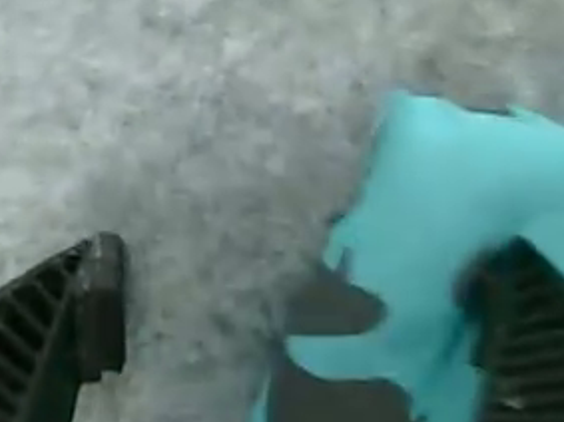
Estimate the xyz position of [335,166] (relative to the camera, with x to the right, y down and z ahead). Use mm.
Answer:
(7, -6, 120)

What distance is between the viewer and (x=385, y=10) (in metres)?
0.11

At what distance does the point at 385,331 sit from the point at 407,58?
3.4cm

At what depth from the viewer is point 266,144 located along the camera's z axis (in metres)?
0.12

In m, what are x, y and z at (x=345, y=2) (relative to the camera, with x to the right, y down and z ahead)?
(0.008, -0.026, 0.112)

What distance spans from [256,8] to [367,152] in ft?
0.08

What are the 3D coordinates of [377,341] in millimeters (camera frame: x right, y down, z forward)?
(12, 16, 119)

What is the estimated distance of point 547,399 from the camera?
0.10 meters

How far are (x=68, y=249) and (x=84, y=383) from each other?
1.7cm

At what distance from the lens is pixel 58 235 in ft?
0.38

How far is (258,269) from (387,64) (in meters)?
0.03

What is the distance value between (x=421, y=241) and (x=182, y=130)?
33 mm

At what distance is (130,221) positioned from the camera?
0.12 metres

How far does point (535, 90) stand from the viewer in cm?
12.1

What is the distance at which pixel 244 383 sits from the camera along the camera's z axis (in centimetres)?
13.0

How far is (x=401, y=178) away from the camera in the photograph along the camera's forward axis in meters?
0.11

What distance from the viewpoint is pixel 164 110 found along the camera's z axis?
0.11m
